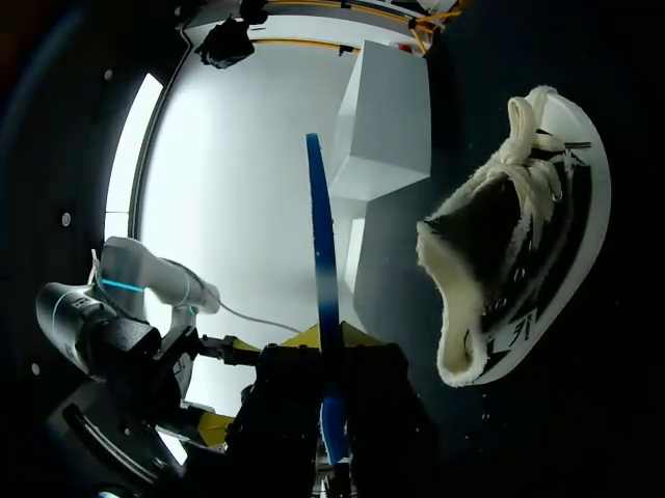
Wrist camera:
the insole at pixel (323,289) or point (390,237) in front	The insole at pixel (323,289).
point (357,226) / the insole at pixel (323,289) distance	1.37 metres.
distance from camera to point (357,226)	1.44 metres.
